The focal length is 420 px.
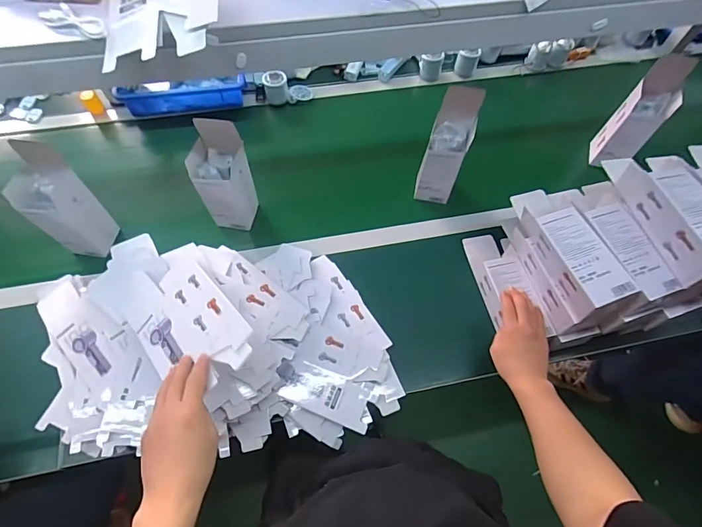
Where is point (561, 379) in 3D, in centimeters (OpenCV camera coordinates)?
(71.3, 39.2, 141.3)

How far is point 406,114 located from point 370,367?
77.4cm

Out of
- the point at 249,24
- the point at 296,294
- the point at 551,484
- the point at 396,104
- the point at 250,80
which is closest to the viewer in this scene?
the point at 249,24

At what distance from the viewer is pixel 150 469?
438 mm

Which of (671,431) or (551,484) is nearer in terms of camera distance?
(551,484)

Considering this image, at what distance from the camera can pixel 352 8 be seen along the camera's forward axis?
17.89 inches

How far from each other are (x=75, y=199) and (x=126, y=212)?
0.428 m

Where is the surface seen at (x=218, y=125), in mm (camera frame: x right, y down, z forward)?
(-217, -226, 680)

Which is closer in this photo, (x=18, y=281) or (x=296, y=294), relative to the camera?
(x=296, y=294)

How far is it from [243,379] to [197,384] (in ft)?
0.447

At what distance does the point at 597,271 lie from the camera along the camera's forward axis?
599 millimetres

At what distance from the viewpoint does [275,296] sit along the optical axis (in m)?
0.735

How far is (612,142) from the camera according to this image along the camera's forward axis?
2.869ft

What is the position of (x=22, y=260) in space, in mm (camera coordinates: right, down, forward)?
(-797, -7, 1010)

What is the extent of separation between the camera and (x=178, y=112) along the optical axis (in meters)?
0.944

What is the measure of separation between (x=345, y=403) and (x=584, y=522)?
36.0cm

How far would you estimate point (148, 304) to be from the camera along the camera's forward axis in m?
0.641

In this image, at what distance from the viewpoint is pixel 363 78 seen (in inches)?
40.25

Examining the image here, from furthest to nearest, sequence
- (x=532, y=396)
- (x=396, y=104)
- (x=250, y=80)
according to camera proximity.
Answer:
1. (x=396, y=104)
2. (x=250, y=80)
3. (x=532, y=396)

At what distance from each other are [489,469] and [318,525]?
95.8 cm

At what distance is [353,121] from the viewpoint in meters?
1.238

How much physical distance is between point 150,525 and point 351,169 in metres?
1.125

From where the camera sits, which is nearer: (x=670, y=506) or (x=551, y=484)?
(x=551, y=484)
